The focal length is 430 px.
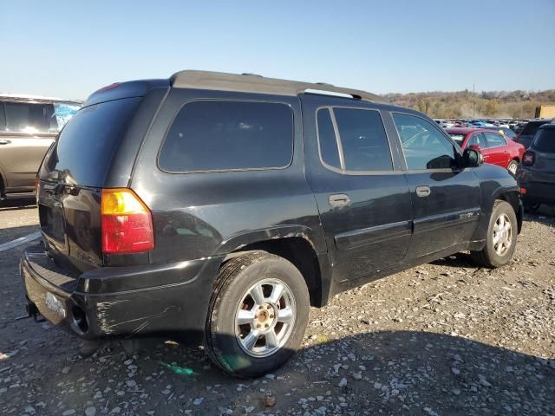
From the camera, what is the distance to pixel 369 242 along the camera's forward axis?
331 centimetres

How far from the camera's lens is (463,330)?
3359mm

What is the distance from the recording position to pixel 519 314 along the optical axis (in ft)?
12.0

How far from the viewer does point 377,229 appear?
3.35 m

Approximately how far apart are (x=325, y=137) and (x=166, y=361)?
1.94 meters

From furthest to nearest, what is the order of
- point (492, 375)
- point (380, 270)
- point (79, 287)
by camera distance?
point (380, 270), point (492, 375), point (79, 287)

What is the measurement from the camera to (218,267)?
2492 millimetres

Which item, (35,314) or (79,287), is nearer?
(79,287)

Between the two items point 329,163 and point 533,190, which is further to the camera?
point 533,190

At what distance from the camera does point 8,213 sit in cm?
777

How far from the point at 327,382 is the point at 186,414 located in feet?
2.85

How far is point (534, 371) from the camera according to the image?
9.22ft

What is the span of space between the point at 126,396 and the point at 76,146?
1574 millimetres

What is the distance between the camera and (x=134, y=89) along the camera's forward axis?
254 centimetres

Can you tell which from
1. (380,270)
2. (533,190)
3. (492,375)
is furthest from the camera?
(533,190)

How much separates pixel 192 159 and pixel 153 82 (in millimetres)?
512

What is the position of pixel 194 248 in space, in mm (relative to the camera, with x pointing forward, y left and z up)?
(2371, 460, -224)

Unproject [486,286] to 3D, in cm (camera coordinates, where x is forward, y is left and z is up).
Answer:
(433, -212, -80)

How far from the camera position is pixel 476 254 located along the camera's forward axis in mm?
4805

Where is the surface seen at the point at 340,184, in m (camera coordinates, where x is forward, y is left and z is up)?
(3.12, -0.46, 0.17)

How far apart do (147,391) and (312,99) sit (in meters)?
2.27

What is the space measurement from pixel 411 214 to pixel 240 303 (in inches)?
71.3
